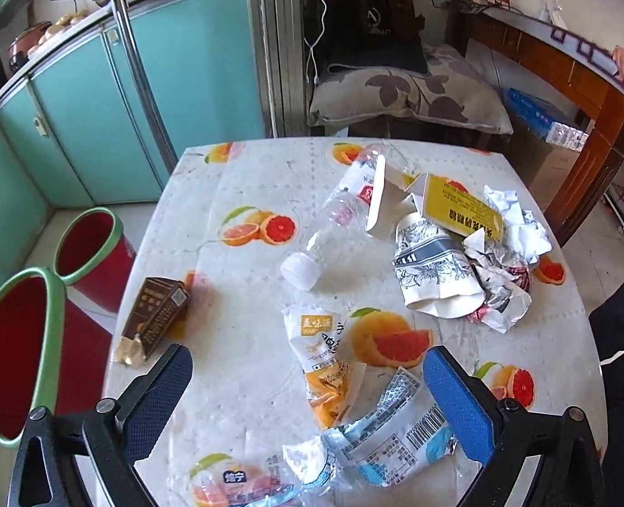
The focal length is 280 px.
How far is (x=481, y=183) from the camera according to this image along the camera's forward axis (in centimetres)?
33.8

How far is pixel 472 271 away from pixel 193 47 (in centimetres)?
71.6

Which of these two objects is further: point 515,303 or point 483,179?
point 483,179

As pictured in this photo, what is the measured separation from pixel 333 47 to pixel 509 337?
2.719 ft

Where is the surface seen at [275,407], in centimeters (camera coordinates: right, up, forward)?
(-2.7, -11.7, 18.7)

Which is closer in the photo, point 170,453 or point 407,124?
point 170,453

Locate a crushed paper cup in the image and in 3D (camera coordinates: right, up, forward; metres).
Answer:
(437,269), at (0.104, -0.013, 0.211)

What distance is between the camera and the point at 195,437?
6.62 inches

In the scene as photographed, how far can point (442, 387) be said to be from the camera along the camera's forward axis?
8.8cm

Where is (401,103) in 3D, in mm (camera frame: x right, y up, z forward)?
(204, 342, 542)

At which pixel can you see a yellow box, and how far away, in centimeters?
(460, 211), 21.7 centimeters

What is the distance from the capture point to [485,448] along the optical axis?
2.06 inches

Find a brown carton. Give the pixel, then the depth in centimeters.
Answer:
(156,314), 20.5 centimeters

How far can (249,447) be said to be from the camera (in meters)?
0.167

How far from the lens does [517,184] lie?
347 mm

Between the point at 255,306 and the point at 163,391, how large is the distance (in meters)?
0.161

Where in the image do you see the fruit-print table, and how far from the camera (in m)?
[244,179], 0.335 m

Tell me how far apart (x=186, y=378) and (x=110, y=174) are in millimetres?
1073

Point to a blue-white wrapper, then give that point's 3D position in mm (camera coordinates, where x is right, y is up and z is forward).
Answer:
(392,436), at (54, -119, 147)

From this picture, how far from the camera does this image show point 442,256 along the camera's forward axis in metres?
0.210

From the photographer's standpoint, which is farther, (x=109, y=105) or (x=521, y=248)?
(x=109, y=105)

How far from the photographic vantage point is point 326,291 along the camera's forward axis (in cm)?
24.6

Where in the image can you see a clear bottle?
(338, 220)
